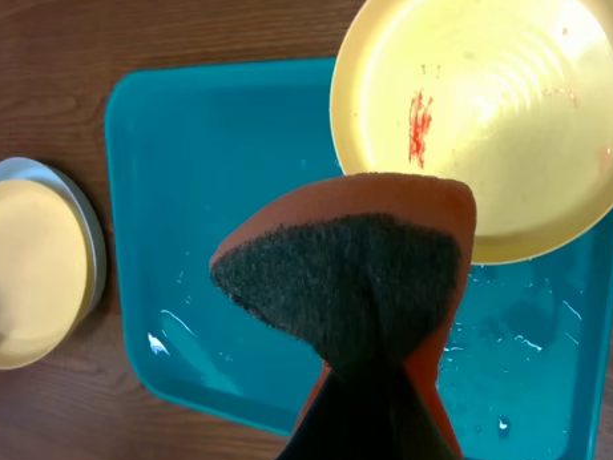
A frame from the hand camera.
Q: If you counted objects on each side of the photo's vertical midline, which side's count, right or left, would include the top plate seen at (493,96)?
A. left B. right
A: B
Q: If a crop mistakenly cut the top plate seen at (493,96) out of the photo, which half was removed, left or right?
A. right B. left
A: A
